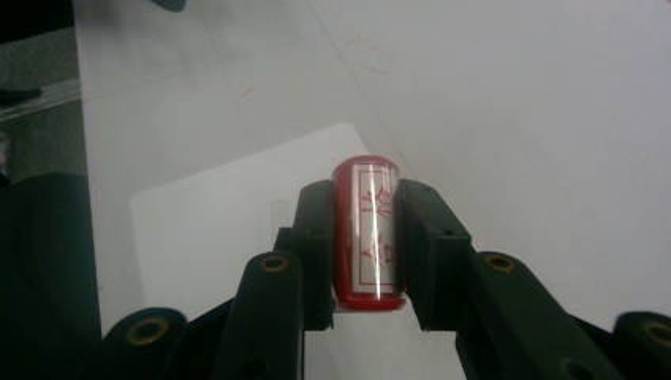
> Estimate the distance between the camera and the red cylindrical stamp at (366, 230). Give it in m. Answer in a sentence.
Along the camera's viewing axis, the red cylindrical stamp at (366, 230) is 0.094 m out.
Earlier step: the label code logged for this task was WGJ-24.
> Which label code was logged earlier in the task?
The label code logged earlier was WGJ-24.
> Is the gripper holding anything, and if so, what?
Yes, it is holding a small red cylinder with a pale label between its jaws.
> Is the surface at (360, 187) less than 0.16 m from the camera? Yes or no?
yes
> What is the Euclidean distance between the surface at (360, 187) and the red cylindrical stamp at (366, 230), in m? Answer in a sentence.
The estimated distance from the red cylindrical stamp at (366, 230) to the surface at (360, 187) is 0.013 m.
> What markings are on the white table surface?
The table has some faint thin lines and a few small red pen-like marks.
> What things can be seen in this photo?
A black two-jaw gripper, a small red cylindrical object with a label, a sheet of white paper, a white table and part of a dark floor are in view.
